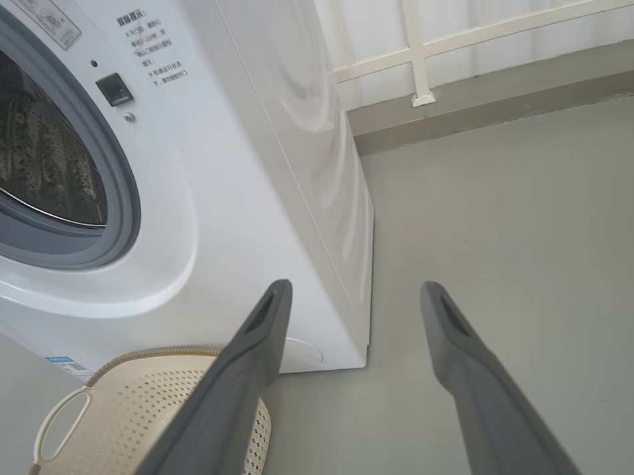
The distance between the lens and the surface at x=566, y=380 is 14.8 inches.
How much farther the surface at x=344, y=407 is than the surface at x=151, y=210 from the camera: 4.5 inches.
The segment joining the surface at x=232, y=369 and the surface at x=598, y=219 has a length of 27.2 inches.
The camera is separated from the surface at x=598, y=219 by 20.9 inches.
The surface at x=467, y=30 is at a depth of 34.1 inches.
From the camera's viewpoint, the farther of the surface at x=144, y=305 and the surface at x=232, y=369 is the surface at x=144, y=305.
